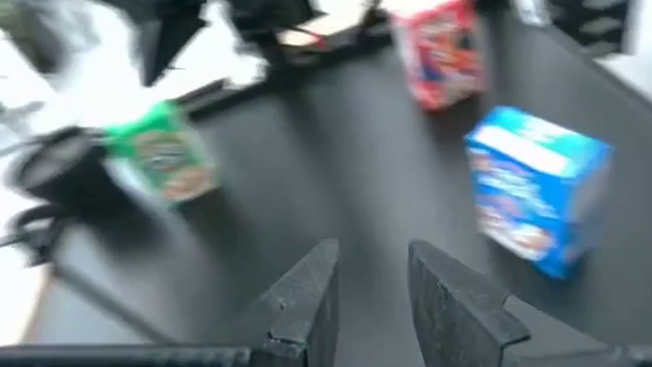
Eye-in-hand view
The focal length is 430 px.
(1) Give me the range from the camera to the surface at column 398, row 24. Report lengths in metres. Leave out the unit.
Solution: 0.467
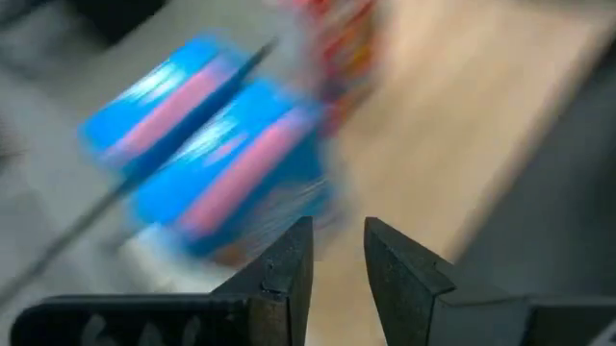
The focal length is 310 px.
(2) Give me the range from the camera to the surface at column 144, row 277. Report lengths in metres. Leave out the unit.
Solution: 0.235
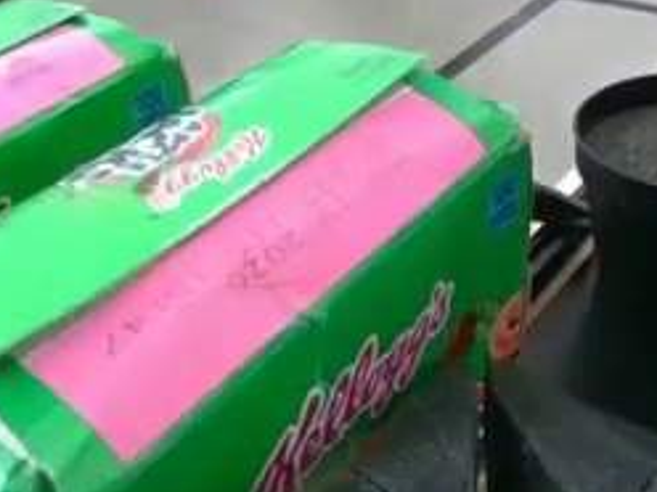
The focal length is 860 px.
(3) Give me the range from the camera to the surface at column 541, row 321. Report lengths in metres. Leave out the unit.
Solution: 0.456
